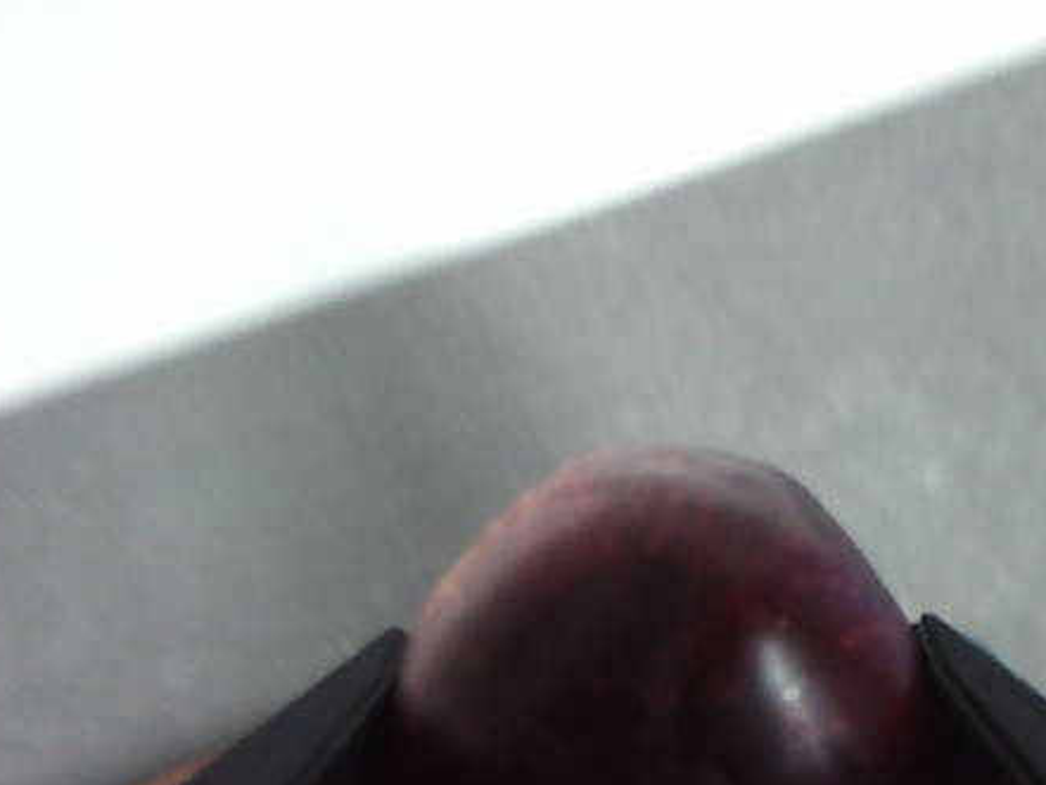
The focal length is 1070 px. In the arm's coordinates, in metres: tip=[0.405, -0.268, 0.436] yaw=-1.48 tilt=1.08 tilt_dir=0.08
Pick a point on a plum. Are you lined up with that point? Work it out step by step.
Plum: at (662, 715)
Spot straight below the gripper: (676, 654)
Offset right in the picture ~ -0.002 m
Offset up in the picture ~ -0.022 m
Picture right, in the arm's axes = (cos(yaw), sin(yaw)) = (cos(-1.48), sin(-1.48)) = (0.091, -0.996)
Picture up, in the arm's axes = (-sin(yaw), cos(yaw)) = (0.996, 0.091)
Move = offset right * picture right + offset up * picture up = -0.002 * (0.091, -0.996) + (-0.022) * (0.996, 0.091) = (-0.022, 0.000) m
Goal = tip + move = (0.405, -0.268) + (-0.022, 0.000) = (0.383, -0.268) m
Length of the move = sqrt((-0.022)**2 + 0.000**2) = 0.022 m
Lined up (within 0.02 m)? 0.022 >= 0.02, so no
